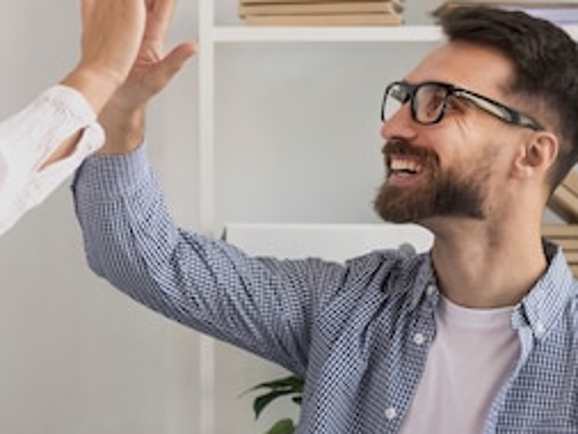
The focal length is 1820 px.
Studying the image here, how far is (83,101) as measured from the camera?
5.34 feet

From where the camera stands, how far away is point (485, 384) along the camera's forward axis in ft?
7.65

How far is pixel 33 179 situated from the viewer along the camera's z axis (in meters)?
1.58

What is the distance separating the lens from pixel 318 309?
2.42 metres

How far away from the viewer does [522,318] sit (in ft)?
7.56

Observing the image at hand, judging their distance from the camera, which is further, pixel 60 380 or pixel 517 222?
pixel 60 380

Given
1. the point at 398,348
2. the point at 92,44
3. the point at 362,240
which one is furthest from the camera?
the point at 362,240

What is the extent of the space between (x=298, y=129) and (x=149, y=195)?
73 centimetres

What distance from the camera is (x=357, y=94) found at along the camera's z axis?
10.1 feet

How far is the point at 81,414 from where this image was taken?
3.08 metres

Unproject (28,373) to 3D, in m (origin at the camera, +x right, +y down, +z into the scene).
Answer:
(-0.44, 0.27, 3.08)

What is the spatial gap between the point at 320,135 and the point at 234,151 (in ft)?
0.49

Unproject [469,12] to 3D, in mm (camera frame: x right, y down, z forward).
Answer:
(240, -274, 2461)

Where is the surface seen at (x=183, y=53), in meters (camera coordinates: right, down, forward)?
(-0.13, -0.20, 2.19)

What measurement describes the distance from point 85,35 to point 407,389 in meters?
0.79

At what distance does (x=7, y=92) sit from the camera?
3057 millimetres

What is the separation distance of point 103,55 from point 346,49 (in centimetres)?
141

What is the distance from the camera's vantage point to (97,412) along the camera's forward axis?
3.08 m

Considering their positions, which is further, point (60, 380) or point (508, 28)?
point (60, 380)

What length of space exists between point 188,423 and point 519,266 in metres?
0.89

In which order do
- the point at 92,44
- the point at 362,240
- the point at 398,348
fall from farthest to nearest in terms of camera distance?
1. the point at 362,240
2. the point at 398,348
3. the point at 92,44

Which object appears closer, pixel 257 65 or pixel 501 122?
pixel 501 122

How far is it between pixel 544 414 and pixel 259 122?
98 cm
